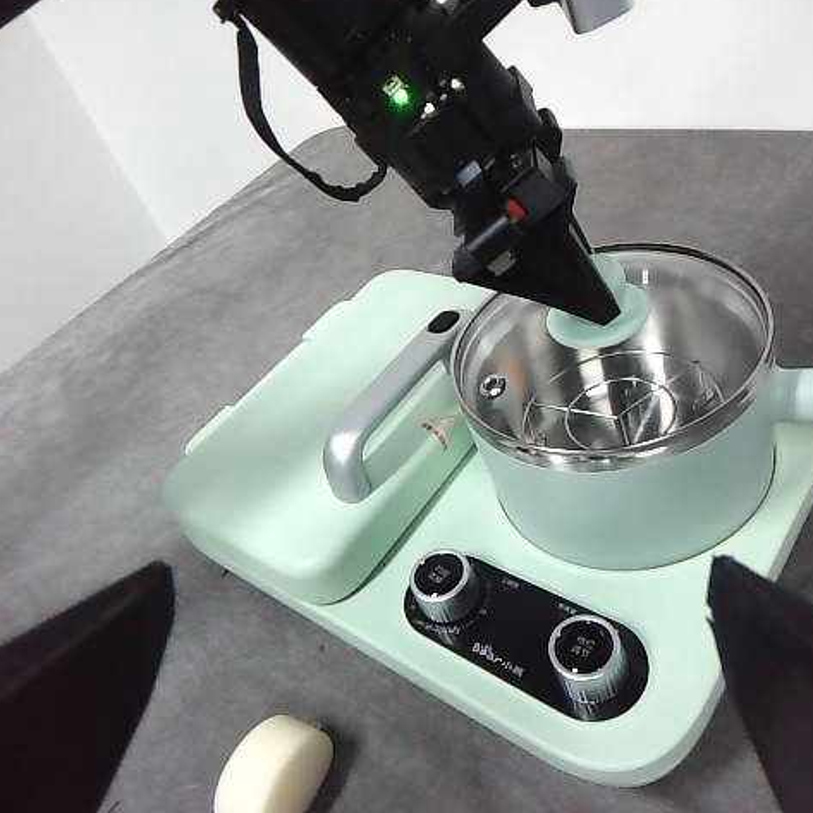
### Sweeping your eyes across from the right edge, would the smooth rounded cream-white block located at (275, 770) be seen before or after the midpoint?
after

### From the camera's view, which way should the gripper move to reach the smooth rounded cream-white block located at (275, 770): left or right?
left

### Which has less clearance from the photo's top edge, the curved chrome handle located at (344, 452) or the smooth rounded cream-white block located at (275, 770)?
the curved chrome handle

